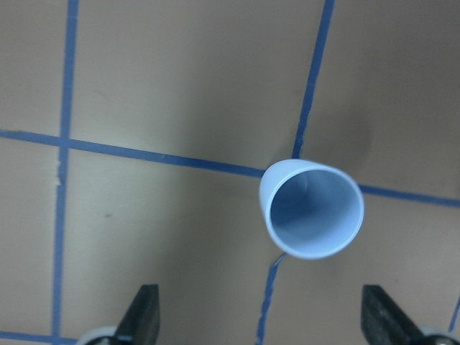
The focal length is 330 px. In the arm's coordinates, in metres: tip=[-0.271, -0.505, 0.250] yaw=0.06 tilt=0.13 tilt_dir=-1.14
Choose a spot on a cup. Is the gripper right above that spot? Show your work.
Cup: pixel (313, 209)
Going straight down, the gripper lands at: (232, 174)
Offset right in the image ≈ 0.089 m
Offset up in the image ≈ -0.032 m
Image right, in the arm's axes = (cos(yaw), sin(yaw)) = (cos(0.06), sin(0.06)) = (0.998, 0.060)
Image up, in the arm's axes = (-sin(yaw), cos(yaw)) = (-0.060, 0.998)
Move = offset right × image right + offset up × image up = 0.089 × (0.998, 0.060) + (-0.032) × (-0.060, 0.998) = (0.091, -0.027) m
Target = tip + move = (-0.271, -0.505) + (0.091, -0.027) = (-0.180, -0.532) m
Distance to move = √(0.091² + (-0.027)²) = 0.095 m
Lined up (within 0.02 m)? 0.095 ≥ 0.02, so no
